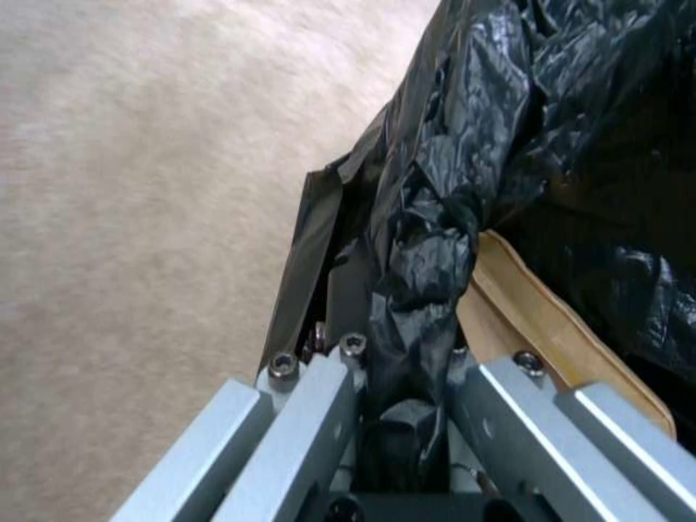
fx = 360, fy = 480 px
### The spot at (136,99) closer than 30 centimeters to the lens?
No.

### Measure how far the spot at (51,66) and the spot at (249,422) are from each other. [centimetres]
About 63.7 centimeters.

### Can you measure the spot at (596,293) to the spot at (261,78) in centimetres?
About 59.4 centimeters.

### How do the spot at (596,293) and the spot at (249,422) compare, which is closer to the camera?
The spot at (249,422).

